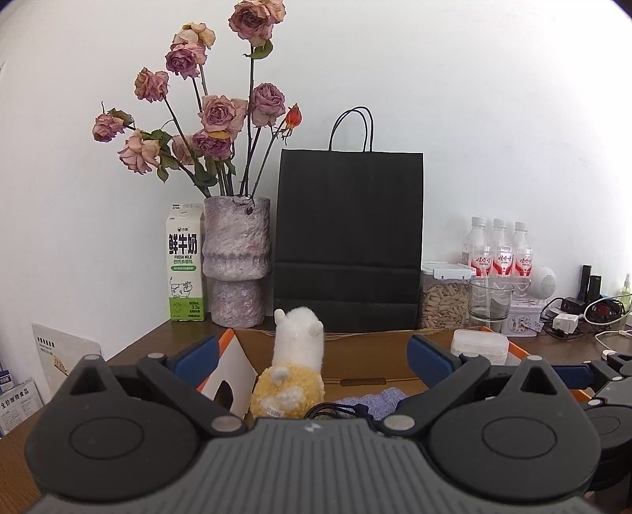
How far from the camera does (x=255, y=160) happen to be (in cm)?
57.1

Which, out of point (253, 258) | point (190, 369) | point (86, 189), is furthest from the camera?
point (86, 189)

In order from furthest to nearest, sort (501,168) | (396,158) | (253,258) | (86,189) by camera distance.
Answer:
(86,189) > (501,168) > (253,258) > (396,158)

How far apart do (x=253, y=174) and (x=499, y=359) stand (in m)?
0.533

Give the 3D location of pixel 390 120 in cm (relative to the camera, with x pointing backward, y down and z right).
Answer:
(-55.7, -30.4, 16.3)

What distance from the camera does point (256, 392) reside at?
0.210 metres

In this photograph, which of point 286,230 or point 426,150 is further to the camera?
point 426,150

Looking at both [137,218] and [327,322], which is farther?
[137,218]

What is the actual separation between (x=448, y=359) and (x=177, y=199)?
65.0 centimetres

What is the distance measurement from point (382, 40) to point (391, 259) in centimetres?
51.4

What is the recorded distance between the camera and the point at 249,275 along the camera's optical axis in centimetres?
50.4

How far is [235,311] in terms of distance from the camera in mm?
520

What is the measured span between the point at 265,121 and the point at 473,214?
0.465m

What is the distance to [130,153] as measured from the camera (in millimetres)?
373

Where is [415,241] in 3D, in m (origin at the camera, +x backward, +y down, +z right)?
(-0.475, -0.038, 0.171)

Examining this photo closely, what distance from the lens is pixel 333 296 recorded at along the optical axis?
0.501 meters

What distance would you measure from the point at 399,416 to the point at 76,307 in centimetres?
96.0

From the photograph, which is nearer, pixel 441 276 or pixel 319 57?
pixel 441 276

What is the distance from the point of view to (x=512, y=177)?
553 millimetres

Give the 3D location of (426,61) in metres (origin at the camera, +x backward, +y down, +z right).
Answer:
(-0.529, -0.471, 0.260)

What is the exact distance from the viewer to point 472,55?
0.514 m

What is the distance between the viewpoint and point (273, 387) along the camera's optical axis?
20.7 cm

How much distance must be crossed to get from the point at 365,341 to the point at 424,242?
332mm
